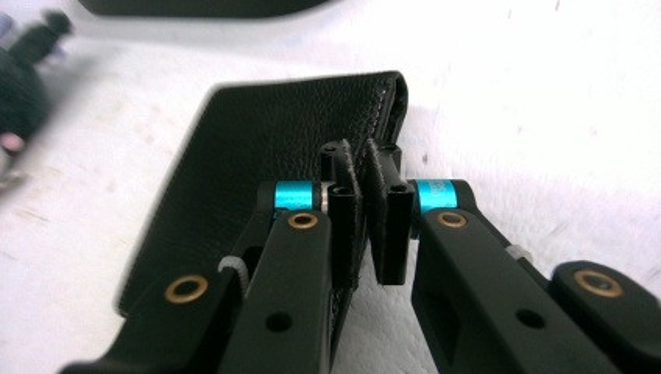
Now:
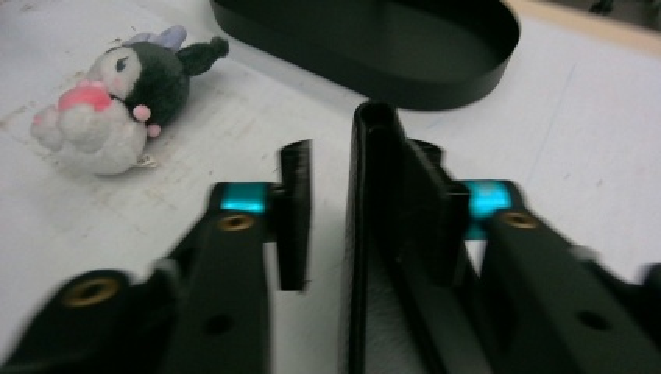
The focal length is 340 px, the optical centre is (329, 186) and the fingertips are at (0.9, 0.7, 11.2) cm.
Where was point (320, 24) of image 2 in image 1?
out of view
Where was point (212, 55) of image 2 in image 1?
[51, 35]
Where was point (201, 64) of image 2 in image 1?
[38, 48]
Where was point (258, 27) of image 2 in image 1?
out of view
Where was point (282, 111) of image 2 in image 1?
[155, 73]
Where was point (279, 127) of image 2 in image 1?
[153, 91]
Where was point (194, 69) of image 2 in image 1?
[30, 57]
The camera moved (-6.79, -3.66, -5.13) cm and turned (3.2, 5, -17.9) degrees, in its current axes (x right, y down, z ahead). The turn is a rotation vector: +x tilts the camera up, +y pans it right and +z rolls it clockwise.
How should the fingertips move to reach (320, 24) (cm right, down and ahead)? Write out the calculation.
Same point in image 1: out of view, so can't triangulate
Estimated depth ≈ 32.3 cm
Right of the camera = (x - centre x) * depth / focal length = (320 - 329) * 32.3 / 340 = -0.9 cm
Down from the camera = (y - centre y) * depth / focal length = (24 - 186) * 32.3 / 340 = -15.4 cm
From the fingertips = (right, down, depth) - fingertips = (-0.9, -15.4, 32.3) - (0.9, 0.7, 11.2) = (-1.8, -16.1, 21.1) cm
Between the fingers? no
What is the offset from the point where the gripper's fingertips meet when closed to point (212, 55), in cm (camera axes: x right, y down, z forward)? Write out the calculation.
Same point in image 1: (51, 35)
Lens distortion: small
Corrected for the turn = (51, 35) rotated by (-3.2, -5, 17.9) degrees = (70, -38)
Parallax in x = 70 - 212 = -142 px
Pixels from centre = 70 - 329 = -259 px
Depth = (focal length * move right - pixels from centre * move ahead) / parallax = (340 * (-6.79) - (-259) * (-5.13)) / (-142) = (-2308.6 - 1328.67) / (-142) = -3637.27 / (-142) = 25.6 cm
Right of the camera ≈ -8.9 cm
Down from the camera ≈ -10.0 cm
From the fingertips = (right, down, depth) - fingertips = (-8.9, -10.0, 25.6) - (0.9, 0.7, 11.2) = (-9.8, -10.7, 14.4) cm
Between the fingers? no
